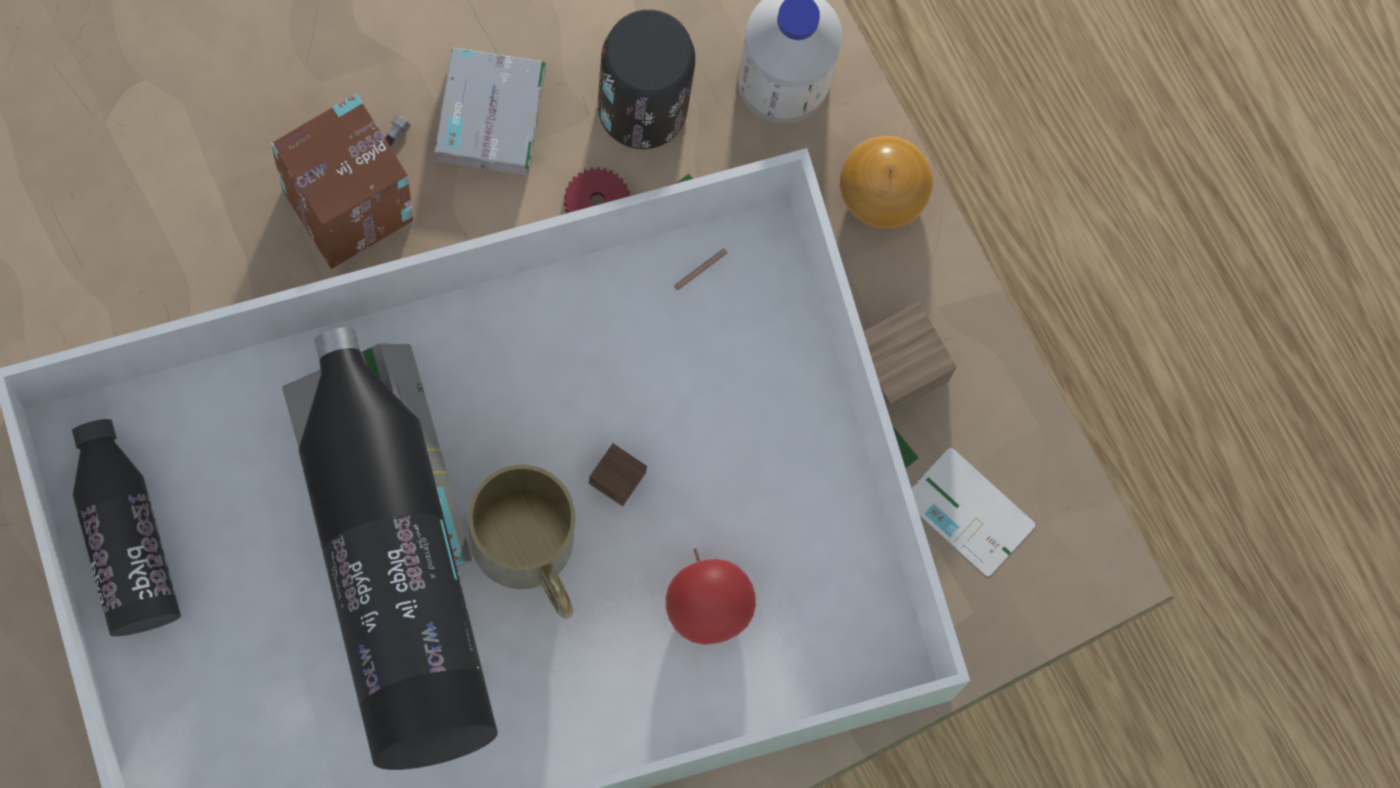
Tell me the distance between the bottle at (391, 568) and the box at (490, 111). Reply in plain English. From the bottle at (391, 568) to the box at (490, 111) it is 0.40 m.
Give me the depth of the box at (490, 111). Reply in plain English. In camera coordinates, the box at (490, 111) has a depth of 2.87 m.
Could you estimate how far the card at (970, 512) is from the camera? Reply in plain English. The estimated depth of the card at (970, 512) from the camera is 2.85 m.
